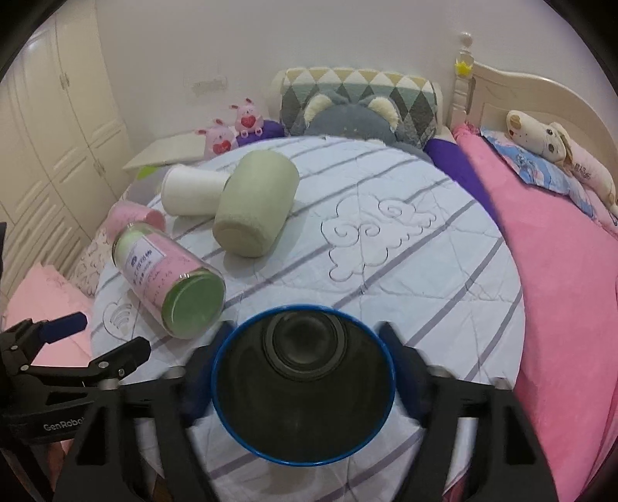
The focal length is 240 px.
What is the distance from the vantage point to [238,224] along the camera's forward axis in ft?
0.67

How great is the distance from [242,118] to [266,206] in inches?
30.02

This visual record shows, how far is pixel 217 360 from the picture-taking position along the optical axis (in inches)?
3.48

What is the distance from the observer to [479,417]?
0.179 ft

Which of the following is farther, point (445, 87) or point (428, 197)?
point (445, 87)

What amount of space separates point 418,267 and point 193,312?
0.684 ft

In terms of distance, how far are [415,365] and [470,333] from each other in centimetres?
13.8

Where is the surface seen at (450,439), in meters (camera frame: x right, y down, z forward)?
(0.041, 0.049, 0.043)

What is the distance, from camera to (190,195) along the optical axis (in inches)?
9.99

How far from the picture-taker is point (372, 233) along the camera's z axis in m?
0.25

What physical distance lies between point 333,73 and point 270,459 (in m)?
1.15

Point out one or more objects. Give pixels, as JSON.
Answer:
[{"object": "pink bed", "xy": [559, 290]}]

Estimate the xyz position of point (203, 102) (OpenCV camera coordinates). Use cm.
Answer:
(-60.5, -97.2, 108.8)

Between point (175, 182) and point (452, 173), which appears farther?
point (452, 173)

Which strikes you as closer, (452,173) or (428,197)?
(428,197)

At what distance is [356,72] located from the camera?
758 millimetres

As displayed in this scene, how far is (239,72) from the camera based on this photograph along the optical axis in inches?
35.88

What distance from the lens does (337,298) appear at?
20.7cm
